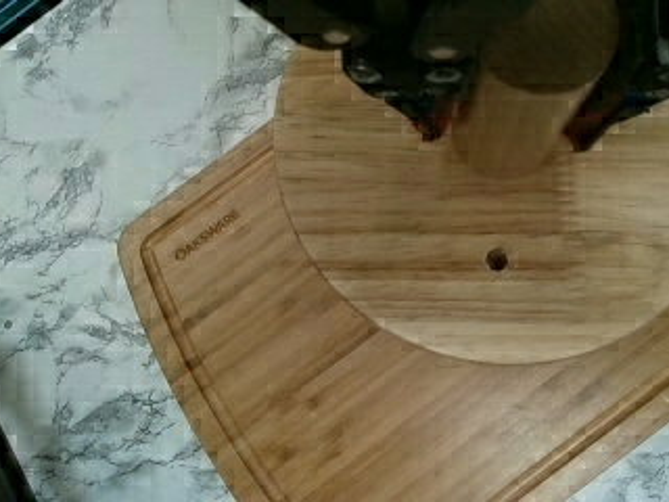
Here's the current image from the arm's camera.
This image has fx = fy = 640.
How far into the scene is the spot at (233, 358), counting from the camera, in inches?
16.1 inches
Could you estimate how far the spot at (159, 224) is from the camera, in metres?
0.445 metres
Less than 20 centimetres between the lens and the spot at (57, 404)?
nope
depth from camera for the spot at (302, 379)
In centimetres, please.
39.5 centimetres
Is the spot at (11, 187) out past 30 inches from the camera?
nope
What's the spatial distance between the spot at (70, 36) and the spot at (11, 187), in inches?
4.9 inches
